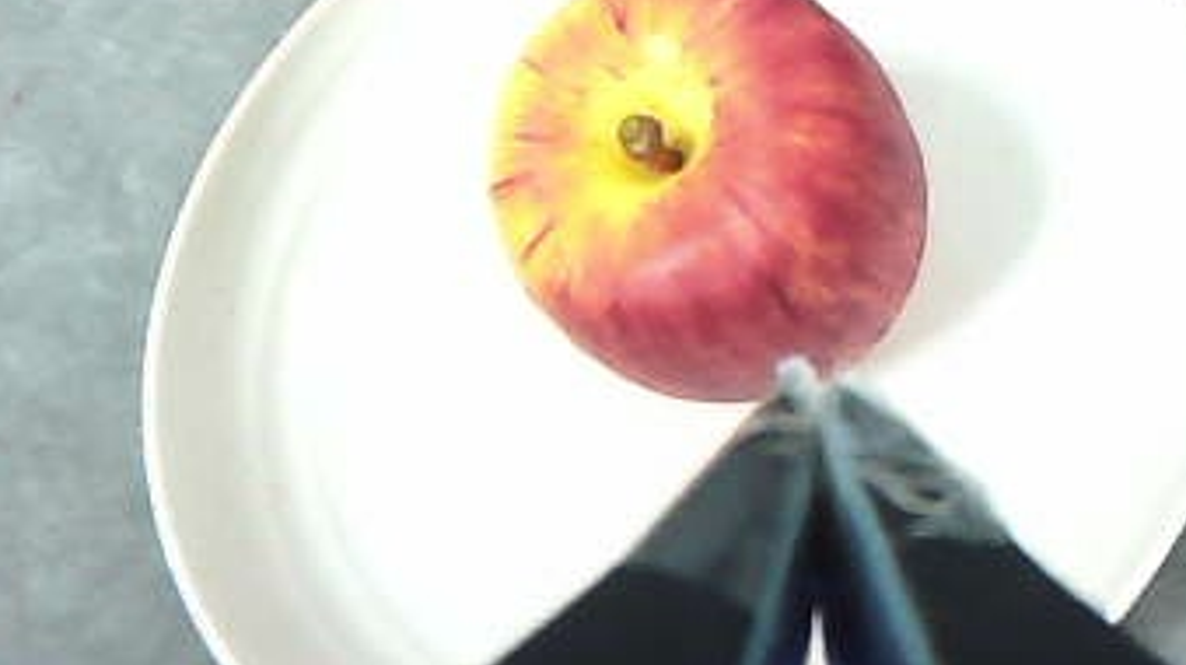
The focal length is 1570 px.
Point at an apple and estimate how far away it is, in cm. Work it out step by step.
Pixel: (704, 152)
Edges: (507, 252), (903, 113)
Apparent size = √((903 - 507)² + (252 - 113)²) = 420 px
Physical size ≈ 6.5 cm
Depth = focal length × physical size / apparent size = 1570 × 6.5 / 420 = 24.3 cm
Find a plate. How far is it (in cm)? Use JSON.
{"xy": [393, 470], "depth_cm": 28.9}
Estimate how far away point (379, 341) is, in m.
0.303
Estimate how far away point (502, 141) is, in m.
0.246
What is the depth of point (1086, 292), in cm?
27.7
